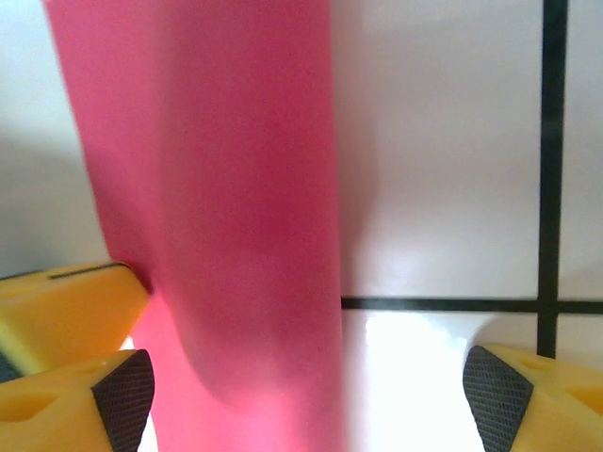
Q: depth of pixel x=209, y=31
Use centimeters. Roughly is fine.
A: 8
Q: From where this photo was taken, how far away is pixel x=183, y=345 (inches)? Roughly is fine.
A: 5
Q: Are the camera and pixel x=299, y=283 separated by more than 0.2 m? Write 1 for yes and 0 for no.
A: 0
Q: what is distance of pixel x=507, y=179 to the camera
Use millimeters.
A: 79
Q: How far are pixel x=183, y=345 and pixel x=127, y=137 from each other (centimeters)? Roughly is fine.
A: 7
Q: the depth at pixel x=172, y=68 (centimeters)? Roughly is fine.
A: 9
